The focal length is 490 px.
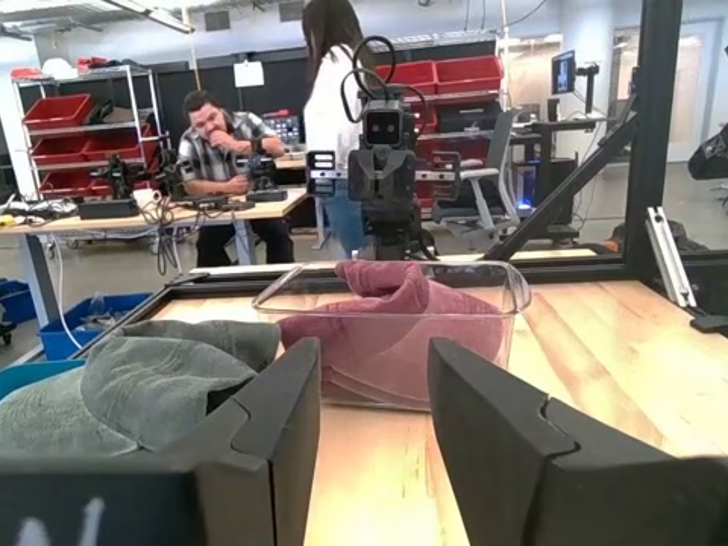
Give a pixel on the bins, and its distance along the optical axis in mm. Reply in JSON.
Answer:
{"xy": [373, 357], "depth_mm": 447}

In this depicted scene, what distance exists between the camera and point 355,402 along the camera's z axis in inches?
18.60

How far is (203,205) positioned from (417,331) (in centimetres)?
221.4

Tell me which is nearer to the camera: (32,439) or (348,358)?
(32,439)

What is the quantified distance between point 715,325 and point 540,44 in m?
4.276

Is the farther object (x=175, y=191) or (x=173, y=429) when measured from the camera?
(x=175, y=191)

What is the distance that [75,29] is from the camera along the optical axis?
15.276ft

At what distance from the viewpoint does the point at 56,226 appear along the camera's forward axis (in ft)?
7.494

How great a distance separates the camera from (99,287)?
3.457 metres

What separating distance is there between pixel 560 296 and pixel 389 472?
45.3cm

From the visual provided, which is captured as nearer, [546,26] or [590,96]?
[590,96]

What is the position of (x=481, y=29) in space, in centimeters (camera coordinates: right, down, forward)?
(100.9, -211.0, 433.2)

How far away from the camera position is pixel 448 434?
0.303 ft

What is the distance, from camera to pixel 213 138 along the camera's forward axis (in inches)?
102.07

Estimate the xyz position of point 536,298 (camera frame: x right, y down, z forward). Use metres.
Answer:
(0.248, 0.037, 0.728)

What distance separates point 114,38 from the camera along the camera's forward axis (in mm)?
4655

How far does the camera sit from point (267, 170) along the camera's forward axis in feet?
9.218

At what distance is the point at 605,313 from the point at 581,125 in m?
3.402
